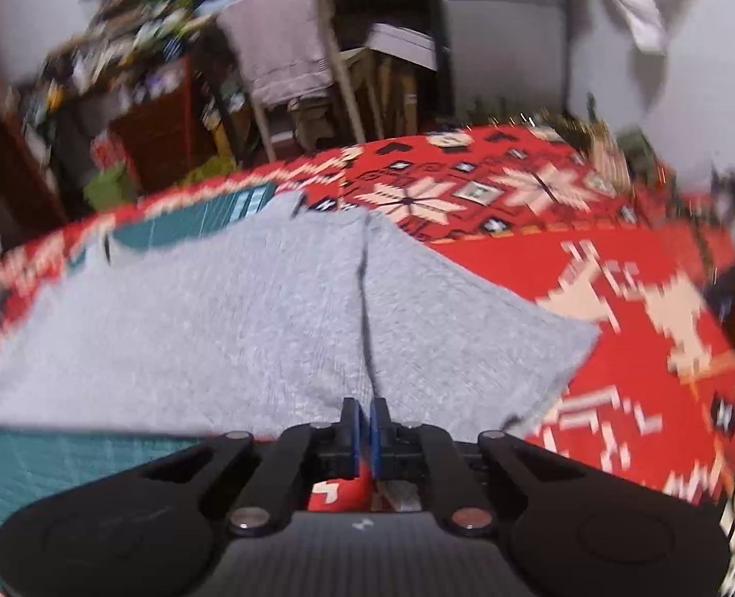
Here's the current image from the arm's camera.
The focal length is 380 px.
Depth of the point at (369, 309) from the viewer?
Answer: Close to 24.3 centimeters.
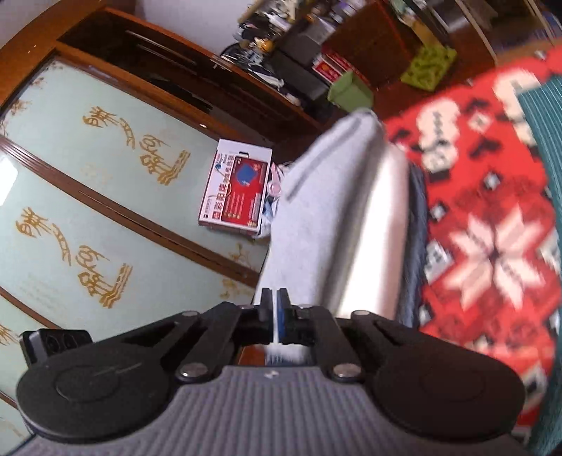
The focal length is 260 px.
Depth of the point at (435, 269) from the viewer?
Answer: Close to 20.5 centimeters.
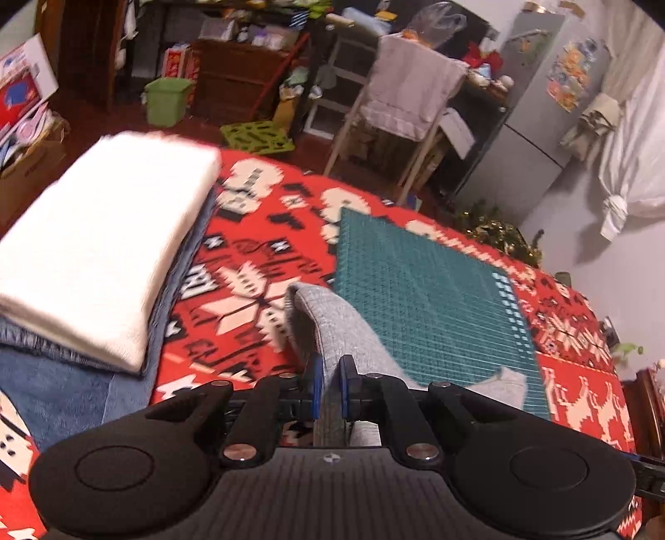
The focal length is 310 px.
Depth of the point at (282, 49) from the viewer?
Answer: Close to 124.6 centimeters.
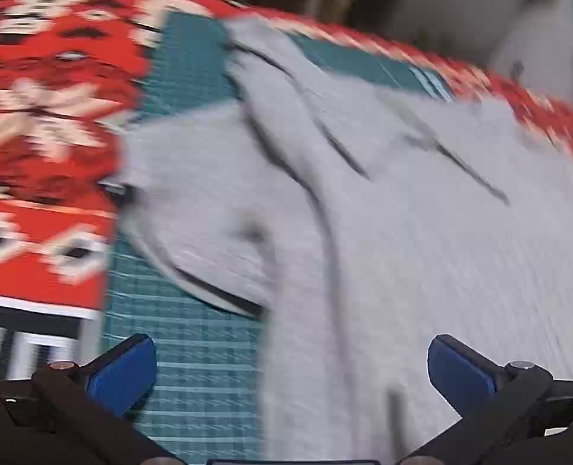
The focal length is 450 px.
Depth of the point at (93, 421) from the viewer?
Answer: Close to 7.2 centimeters.
